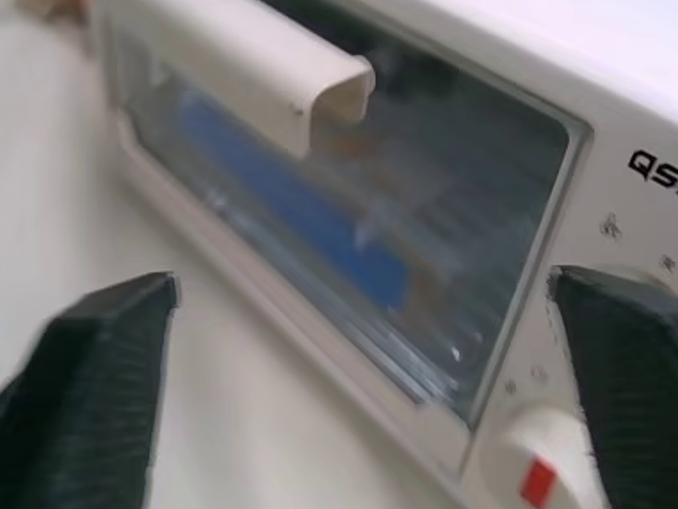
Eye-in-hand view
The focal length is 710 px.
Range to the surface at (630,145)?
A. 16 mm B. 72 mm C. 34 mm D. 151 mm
D
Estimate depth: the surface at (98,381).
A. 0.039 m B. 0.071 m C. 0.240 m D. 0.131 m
B
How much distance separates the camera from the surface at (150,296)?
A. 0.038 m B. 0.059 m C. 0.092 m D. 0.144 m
C
